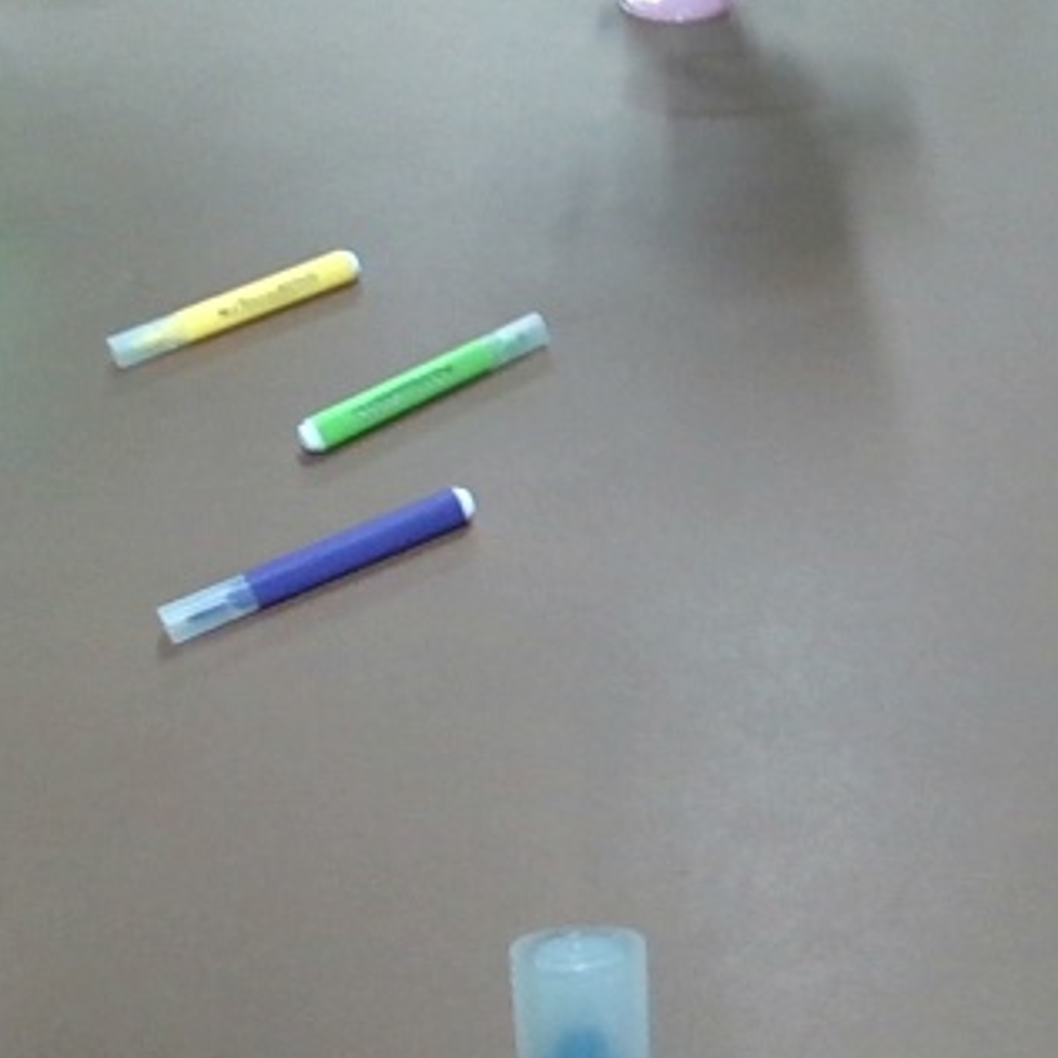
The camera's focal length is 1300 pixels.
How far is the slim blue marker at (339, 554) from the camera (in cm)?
51.1
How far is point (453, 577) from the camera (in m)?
0.52
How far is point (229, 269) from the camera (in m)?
0.69
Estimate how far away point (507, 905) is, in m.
0.41
